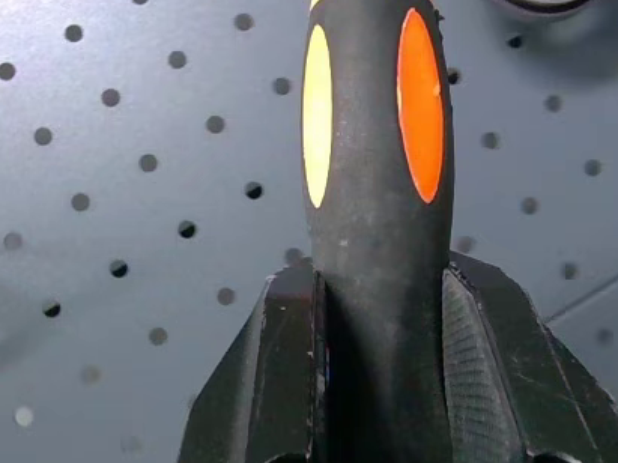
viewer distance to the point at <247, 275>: 22 centimeters
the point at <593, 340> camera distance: 22 centimeters
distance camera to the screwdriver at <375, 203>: 9 centimeters
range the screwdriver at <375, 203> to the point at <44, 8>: 20 centimeters
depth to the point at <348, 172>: 9 centimeters
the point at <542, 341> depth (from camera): 7 centimeters
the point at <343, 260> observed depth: 9 centimeters
